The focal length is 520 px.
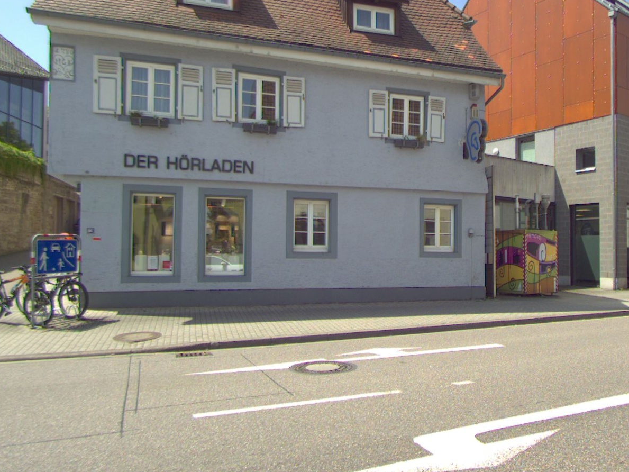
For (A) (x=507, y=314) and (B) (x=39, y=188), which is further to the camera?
(B) (x=39, y=188)

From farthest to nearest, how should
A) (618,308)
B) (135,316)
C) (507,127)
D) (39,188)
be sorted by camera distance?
(39,188), (507,127), (618,308), (135,316)

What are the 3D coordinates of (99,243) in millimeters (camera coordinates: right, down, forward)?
(-4551, 146, 11540)

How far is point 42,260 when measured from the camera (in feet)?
32.2

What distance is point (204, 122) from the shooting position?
39.1ft

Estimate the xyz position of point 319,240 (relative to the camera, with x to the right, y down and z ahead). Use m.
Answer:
(0.19, 0.13, 15.52)

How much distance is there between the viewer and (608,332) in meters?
8.90

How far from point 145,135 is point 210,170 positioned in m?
1.50

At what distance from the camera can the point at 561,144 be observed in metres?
19.3

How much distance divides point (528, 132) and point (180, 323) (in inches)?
655

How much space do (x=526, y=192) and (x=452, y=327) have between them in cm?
1070

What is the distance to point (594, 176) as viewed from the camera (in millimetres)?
18170

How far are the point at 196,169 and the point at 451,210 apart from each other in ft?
21.6

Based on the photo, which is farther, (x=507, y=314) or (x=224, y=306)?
(x=224, y=306)

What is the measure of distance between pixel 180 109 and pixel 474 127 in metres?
7.14

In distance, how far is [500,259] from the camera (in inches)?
599

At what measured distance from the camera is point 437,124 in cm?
1322

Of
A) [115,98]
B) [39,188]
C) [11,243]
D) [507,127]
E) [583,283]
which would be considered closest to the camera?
[115,98]

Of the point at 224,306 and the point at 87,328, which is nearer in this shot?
the point at 87,328

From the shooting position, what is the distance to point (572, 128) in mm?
18940

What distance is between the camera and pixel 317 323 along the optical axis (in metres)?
9.85

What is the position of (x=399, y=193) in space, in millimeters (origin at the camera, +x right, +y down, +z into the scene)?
(2176, -1044, 13152)

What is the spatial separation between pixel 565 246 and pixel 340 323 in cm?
1313
